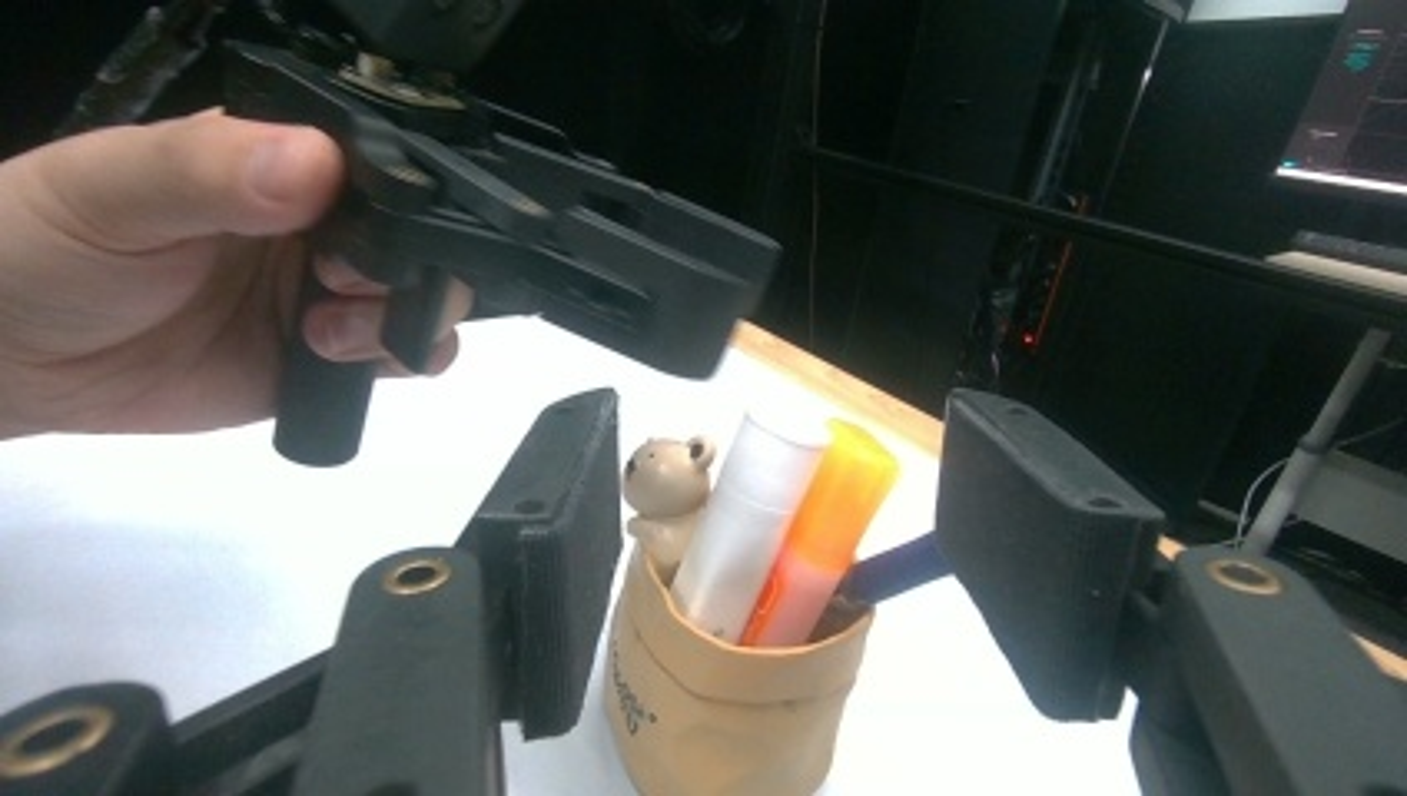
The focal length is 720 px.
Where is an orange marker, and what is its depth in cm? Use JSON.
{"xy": [857, 472], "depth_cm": 18.8}
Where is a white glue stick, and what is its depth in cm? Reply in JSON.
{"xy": [778, 446], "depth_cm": 18.2}
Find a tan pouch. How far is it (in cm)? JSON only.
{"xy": [725, 711], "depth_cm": 18.8}
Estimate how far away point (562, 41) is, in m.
1.161
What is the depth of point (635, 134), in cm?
134.4
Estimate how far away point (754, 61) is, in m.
1.438
